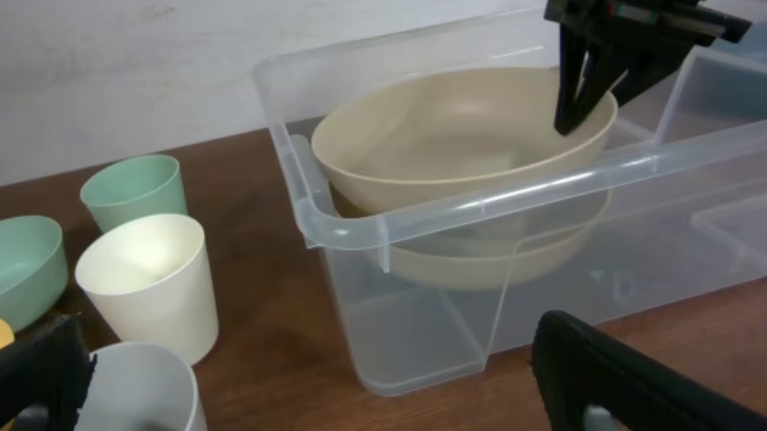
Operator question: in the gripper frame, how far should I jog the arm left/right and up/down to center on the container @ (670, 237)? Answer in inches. 7.7 right and 2.8 down
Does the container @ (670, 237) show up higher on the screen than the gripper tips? yes
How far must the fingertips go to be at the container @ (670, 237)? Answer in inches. 9.9
